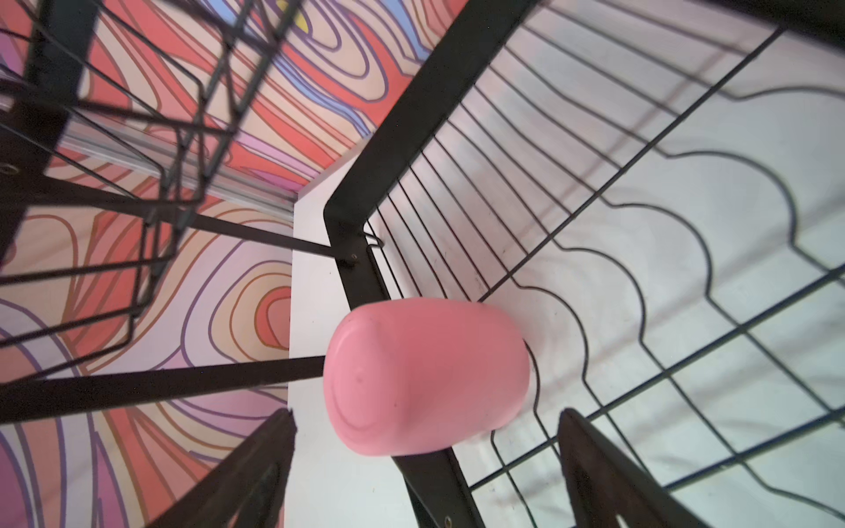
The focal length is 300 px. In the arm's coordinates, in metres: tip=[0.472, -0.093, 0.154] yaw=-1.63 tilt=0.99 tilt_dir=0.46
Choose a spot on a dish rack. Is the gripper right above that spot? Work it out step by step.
Dish rack: pixel (567, 184)
Spot straight below the gripper: (536, 402)
Offset right in the picture ≈ 0.041 m
Offset up in the picture ≈ 0.125 m
Picture right, in the arm's axes = (cos(yaw), sin(yaw)) = (cos(-1.63), sin(-1.63)) = (-0.059, -0.998)
Picture up, in the arm's axes = (-sin(yaw), cos(yaw)) = (0.998, -0.059)
Move = offset right · picture right + offset up · picture up = 0.041 · (-0.059, -0.998) + 0.125 · (0.998, -0.059) = (0.122, -0.048) m
Target = tip + move = (0.472, -0.093) + (0.122, -0.048) = (0.594, -0.141) m
Distance to move = √(0.122² + (-0.048)²) = 0.131 m
Lined up (within 0.02 m)? 0.131 ≥ 0.02, so no
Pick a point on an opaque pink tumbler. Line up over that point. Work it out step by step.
Opaque pink tumbler: pixel (427, 371)
Spot straight below the gripper: (536, 402)
Offset right in the picture ≈ -0.012 m
Offset up in the picture ≈ 0.017 m
Picture right, in the arm's axes = (cos(yaw), sin(yaw)) = (cos(-1.63), sin(-1.63)) = (-0.059, -0.998)
Picture up, in the arm's axes = (-sin(yaw), cos(yaw)) = (0.998, -0.059)
Move = offset right · picture right + offset up · picture up = -0.012 · (-0.059, -0.998) + 0.017 · (0.998, -0.059) = (0.018, 0.011) m
Target = tip + move = (0.472, -0.093) + (0.018, 0.011) = (0.490, -0.082) m
Distance to move = √(0.018² + 0.011²) = 0.021 m
Lined up before the move (within 0.02 m)? 0.021 ≥ 0.02, so no
